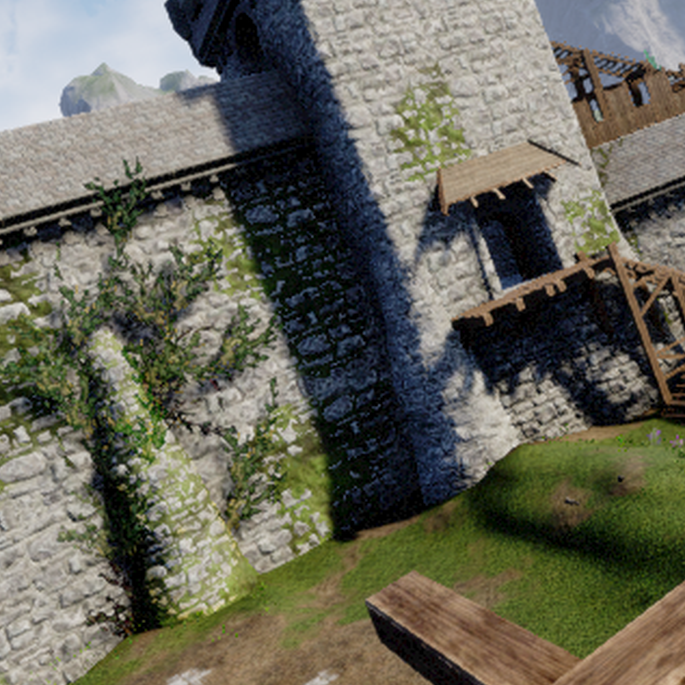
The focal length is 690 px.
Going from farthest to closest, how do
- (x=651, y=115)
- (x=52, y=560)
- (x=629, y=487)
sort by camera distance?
(x=651, y=115) > (x=52, y=560) > (x=629, y=487)

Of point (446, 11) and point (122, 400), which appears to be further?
point (446, 11)

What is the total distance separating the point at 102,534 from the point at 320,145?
14.8 meters

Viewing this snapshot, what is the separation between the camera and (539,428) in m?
24.5

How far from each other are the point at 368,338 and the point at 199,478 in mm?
7750

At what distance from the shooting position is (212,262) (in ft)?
77.6

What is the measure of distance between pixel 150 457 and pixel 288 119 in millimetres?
12513

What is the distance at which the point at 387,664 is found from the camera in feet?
54.2

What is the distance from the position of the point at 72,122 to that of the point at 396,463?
1610cm

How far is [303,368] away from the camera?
24862mm

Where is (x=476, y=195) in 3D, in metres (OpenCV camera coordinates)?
(5.04, -5.53, 25.34)

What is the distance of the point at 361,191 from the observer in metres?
23.2

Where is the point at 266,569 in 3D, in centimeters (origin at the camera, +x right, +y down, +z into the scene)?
(-250, 762, 2401)

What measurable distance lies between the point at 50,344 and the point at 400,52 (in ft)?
49.5

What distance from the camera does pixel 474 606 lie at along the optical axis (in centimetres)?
246

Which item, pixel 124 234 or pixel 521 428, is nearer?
pixel 124 234

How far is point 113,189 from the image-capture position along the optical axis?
22328 mm

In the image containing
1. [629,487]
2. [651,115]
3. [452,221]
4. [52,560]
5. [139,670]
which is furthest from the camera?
[651,115]

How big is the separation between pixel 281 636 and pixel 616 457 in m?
10.8

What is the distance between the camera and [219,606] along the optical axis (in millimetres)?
22094

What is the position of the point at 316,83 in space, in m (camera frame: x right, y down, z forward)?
(-0.84, -8.85, 23.14)

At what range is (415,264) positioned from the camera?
23326 mm

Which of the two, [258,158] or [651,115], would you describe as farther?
[651,115]
